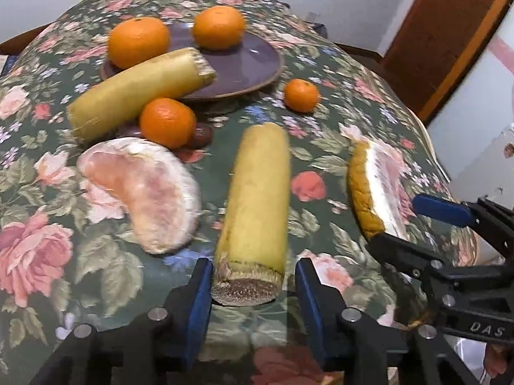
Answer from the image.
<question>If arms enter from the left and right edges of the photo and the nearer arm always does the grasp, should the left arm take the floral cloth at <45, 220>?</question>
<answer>Yes</answer>
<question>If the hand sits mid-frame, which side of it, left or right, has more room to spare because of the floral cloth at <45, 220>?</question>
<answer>Right</answer>
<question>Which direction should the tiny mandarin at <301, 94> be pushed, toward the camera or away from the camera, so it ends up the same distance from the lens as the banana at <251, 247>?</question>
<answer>Toward the camera</answer>
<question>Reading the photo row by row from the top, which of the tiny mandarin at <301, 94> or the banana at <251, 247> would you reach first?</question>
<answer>The tiny mandarin</answer>
